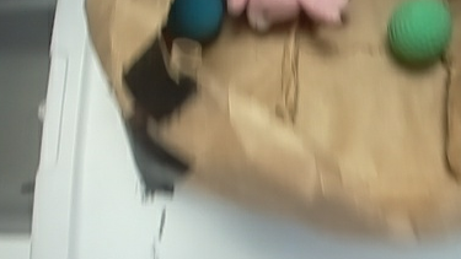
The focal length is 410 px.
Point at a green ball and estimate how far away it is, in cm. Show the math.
Location: (419, 23)
Edges: (387, 30), (451, 30)
Apparent span = 451 − 387 = 64 px
Actual span ≈ 3.9 cm
Distance from the camera = focal length × actual span / apparent span = 410 × 3.9 / 64 = 25.0 cm
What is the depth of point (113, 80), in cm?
16.2
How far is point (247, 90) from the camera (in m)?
0.271
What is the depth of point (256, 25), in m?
0.264
